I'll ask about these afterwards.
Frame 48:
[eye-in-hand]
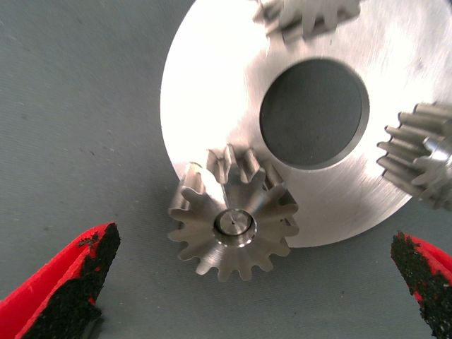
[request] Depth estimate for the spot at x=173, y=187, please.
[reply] about 141 mm
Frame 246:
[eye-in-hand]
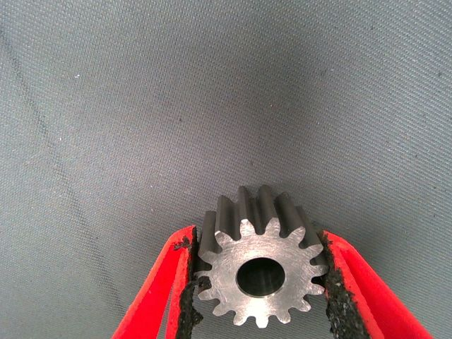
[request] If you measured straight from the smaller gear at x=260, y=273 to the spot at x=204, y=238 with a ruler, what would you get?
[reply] about 22 mm
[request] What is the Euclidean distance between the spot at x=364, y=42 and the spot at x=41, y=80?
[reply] about 104 mm
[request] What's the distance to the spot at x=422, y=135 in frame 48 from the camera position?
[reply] about 117 mm
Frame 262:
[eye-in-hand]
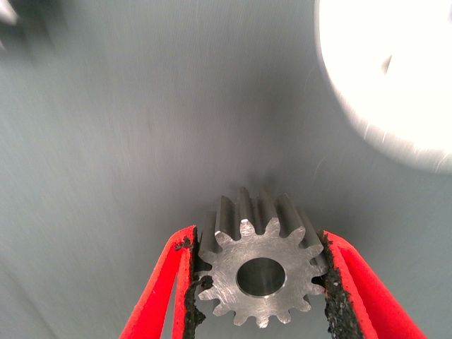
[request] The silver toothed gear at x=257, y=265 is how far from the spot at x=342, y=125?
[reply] about 76 mm
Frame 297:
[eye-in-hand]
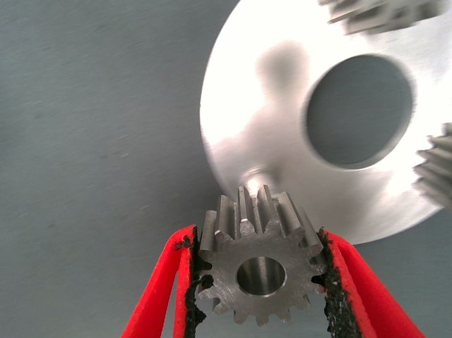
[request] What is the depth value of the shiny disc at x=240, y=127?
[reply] about 125 mm
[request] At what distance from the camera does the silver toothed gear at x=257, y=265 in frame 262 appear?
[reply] about 87 mm
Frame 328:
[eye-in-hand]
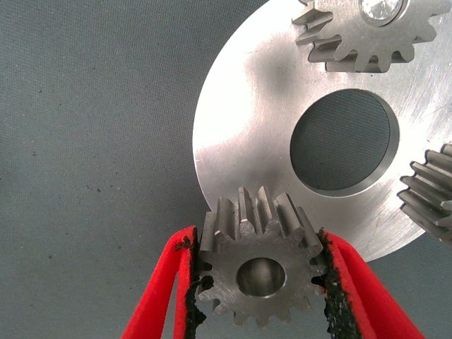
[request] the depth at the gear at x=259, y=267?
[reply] about 89 mm
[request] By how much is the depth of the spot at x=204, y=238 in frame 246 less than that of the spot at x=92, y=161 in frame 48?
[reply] 50 mm
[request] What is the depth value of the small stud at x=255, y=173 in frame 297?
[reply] about 133 mm
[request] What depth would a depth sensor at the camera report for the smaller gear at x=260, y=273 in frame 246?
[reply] about 88 mm
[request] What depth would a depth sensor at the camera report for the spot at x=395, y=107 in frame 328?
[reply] about 124 mm
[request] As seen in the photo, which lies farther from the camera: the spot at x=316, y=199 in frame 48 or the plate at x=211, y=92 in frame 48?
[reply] the spot at x=316, y=199 in frame 48
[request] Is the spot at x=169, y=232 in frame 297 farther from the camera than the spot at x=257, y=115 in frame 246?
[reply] yes
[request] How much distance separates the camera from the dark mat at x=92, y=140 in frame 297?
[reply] about 131 mm
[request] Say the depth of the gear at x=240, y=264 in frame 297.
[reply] about 81 mm
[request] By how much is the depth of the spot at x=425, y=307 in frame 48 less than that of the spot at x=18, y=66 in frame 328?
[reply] 38 mm
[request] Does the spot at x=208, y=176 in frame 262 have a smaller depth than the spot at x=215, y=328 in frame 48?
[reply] yes
